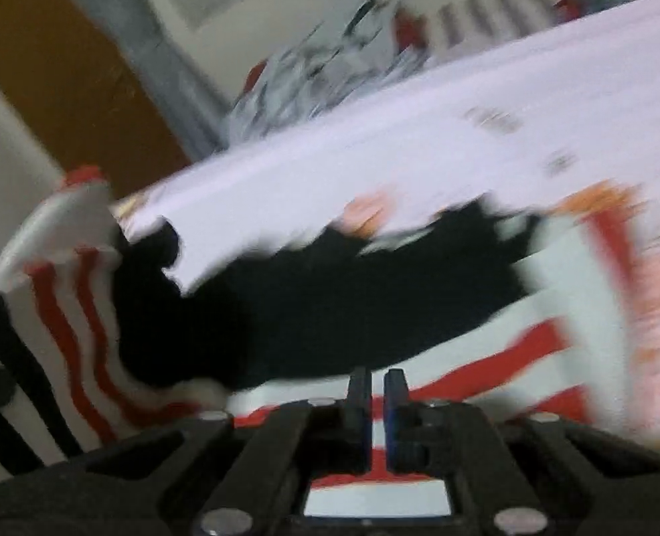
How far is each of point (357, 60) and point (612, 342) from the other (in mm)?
1308

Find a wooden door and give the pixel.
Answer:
[33,55]

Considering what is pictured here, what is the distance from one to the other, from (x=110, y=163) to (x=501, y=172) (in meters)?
2.467

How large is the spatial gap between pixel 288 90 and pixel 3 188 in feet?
6.227

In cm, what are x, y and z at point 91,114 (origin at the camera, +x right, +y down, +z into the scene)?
(-120.9, -75.7, 220.8)

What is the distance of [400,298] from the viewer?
0.284 meters

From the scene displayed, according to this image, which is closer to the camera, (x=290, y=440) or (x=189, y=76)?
(x=290, y=440)

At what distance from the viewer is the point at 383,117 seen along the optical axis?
48.4 cm

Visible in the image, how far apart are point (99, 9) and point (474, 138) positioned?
1934 mm

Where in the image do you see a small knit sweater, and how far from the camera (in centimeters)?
(361,316), 29.4 centimeters

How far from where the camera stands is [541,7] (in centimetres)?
121.7

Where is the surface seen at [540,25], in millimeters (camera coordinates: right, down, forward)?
(553, -656, 1138)

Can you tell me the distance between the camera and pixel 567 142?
31.5 centimetres

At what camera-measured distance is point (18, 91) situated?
7.102 ft

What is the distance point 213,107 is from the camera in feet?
6.634

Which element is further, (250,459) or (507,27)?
(507,27)

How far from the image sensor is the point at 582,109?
12.90 inches

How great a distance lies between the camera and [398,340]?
0.863 feet

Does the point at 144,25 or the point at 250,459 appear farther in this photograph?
the point at 144,25
